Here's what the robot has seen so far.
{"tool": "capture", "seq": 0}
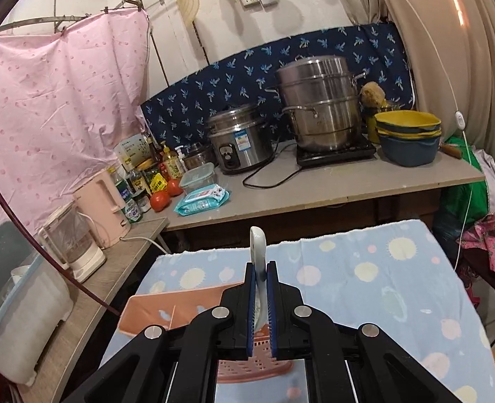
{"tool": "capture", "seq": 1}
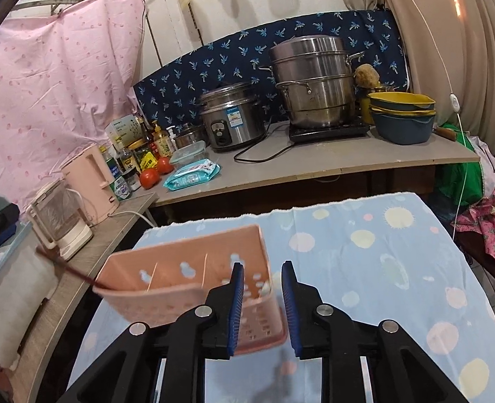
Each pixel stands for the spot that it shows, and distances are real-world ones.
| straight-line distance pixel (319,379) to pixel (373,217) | 30 centimetres. |
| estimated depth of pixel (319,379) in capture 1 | 17 centimetres. |
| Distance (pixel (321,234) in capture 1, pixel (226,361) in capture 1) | 26 centimetres. |
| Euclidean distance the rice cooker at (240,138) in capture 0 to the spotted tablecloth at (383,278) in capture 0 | 68 centimetres. |
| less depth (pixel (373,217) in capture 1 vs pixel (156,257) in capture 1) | Pixel (156,257) in capture 1. |
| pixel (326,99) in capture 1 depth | 61 centimetres. |
